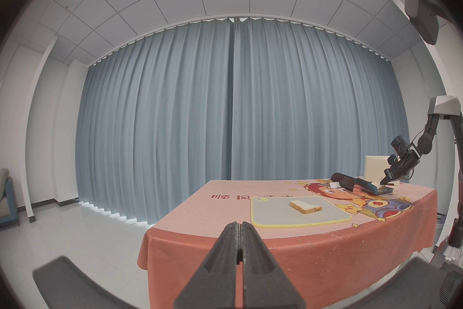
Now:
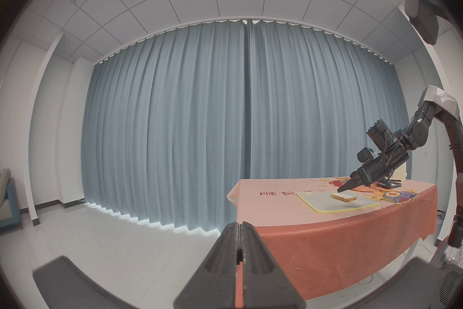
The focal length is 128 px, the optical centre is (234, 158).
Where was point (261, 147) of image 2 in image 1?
[243, 146]
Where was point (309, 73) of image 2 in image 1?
[296, 70]
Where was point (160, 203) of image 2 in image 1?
[146, 203]
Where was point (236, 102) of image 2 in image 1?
[218, 101]
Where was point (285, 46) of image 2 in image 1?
[272, 43]
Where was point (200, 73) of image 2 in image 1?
[185, 73]
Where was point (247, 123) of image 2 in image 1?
[229, 123]
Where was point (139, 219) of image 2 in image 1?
[128, 218]
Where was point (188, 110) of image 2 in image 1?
[172, 111]
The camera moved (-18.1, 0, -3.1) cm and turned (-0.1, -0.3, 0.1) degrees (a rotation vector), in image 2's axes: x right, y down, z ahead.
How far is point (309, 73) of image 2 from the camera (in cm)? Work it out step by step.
Same point in image 1: (296, 70)
Lens distortion: too large to triangulate
Depth by eye ≈ 123.5 cm
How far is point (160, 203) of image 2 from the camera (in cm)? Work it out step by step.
Same point in image 1: (146, 203)
Lens distortion: too large to triangulate
Depth by eye ≈ 138.7 cm
